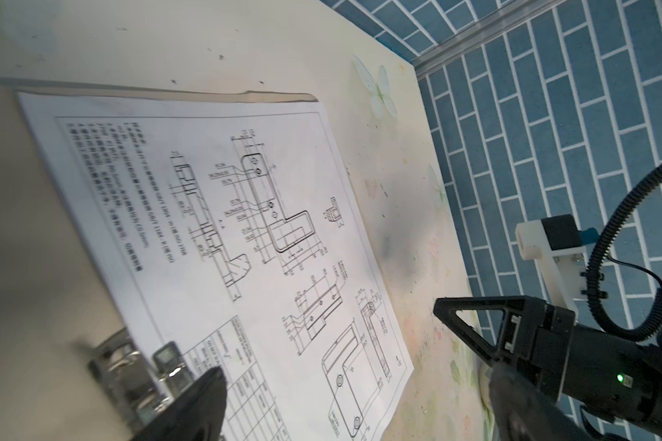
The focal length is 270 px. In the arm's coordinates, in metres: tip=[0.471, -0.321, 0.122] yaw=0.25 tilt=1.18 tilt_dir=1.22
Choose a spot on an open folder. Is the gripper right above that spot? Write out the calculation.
Open folder: pixel (36, 247)
Spot straight below the gripper: (202, 365)
Error right in the image ≈ -0.077 m
Error up in the image ≈ 0.043 m
Image right, in the arm's axes = (cos(yaw), sin(yaw)) = (cos(0.25), sin(0.25)) = (0.969, 0.247)
Image up, in the arm's axes = (-sin(yaw), cos(yaw)) = (-0.247, 0.969)
Move = error right * image right + error up * image up = -0.077 * (0.969, 0.247) + 0.043 * (-0.247, 0.969) = (-0.085, 0.023) m
Goal = tip + move = (0.471, -0.321) + (-0.085, 0.023) = (0.386, -0.298) m
Distance to move = sqrt((-0.085)^2 + 0.023^2) = 0.088 m
Lined up (within 0.02 m)? 0.088 >= 0.02, so no
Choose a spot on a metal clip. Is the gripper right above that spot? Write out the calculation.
Metal clip: pixel (143, 374)
Spot straight below the gripper: (202, 365)
Error right in the image ≈ -0.027 m
Error up in the image ≈ -0.002 m
Image right, in the arm's axes = (cos(yaw), sin(yaw)) = (cos(0.25), sin(0.25)) = (0.969, 0.247)
Image up, in the arm's axes = (-sin(yaw), cos(yaw)) = (-0.247, 0.969)
Move = error right * image right + error up * image up = -0.027 * (0.969, 0.247) + (-0.002) * (-0.247, 0.969) = (-0.026, -0.009) m
Goal = tip + move = (0.471, -0.321) + (-0.026, -0.009) = (0.445, -0.330) m
Distance to move = sqrt((-0.026)^2 + (-0.009)^2) = 0.028 m
Lined up (within 0.02 m)? 0.028 >= 0.02, so no
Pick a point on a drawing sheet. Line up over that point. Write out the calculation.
Drawing sheet: pixel (250, 226)
Spot straight below the gripper: (202, 365)
Error right in the image ≈ 0.015 m
Error up in the image ≈ 0.079 m
Image right, in the arm's axes = (cos(yaw), sin(yaw)) = (cos(0.25), sin(0.25)) = (0.969, 0.247)
Image up, in the arm's axes = (-sin(yaw), cos(yaw)) = (-0.247, 0.969)
Move = error right * image right + error up * image up = 0.015 * (0.969, 0.247) + 0.079 * (-0.247, 0.969) = (-0.005, 0.080) m
Goal = tip + move = (0.471, -0.321) + (-0.005, 0.080) = (0.466, -0.241) m
Distance to move = sqrt((-0.005)^2 + 0.080^2) = 0.080 m
Lined up before the move (within 0.02 m)? 0.080 >= 0.02, so no
